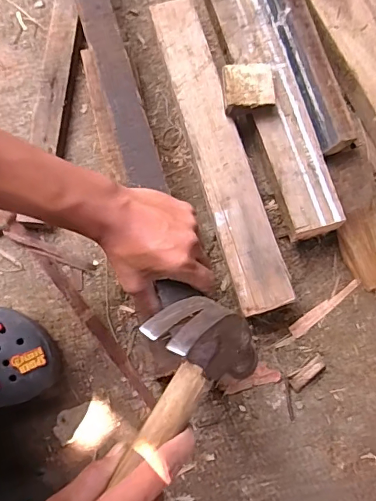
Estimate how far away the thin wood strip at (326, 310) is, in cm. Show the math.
Endpoints: (291, 336), (357, 279)
Physical size ≈ 10.5 cm
Size in pixels = √((357 − 291)² + (336 − 279)²) = 87 px
Focal length ≈ 460 px
Depth = focal length × physical size / size in pixels = 460 × 10.5 / 87 = 55.5 cm
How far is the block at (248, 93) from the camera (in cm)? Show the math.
Endpoints: (222, 90), (274, 90)
Physical size ≈ 6.0 cm
Size in pixels = 274 − 222 = 52 px
Depth = focal length × physical size / size in pixels = 460 × 6.0 / 52 = 53.1 cm
